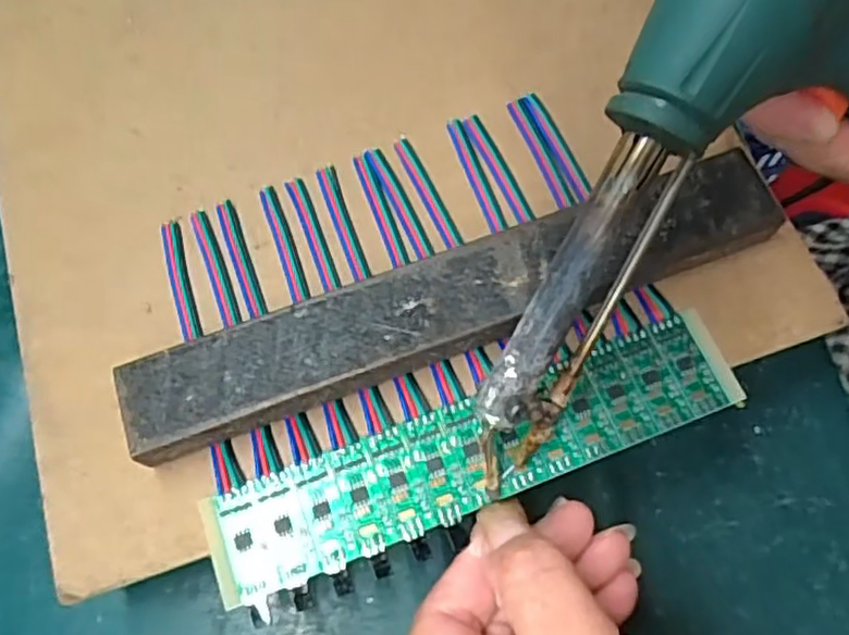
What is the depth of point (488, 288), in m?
0.214
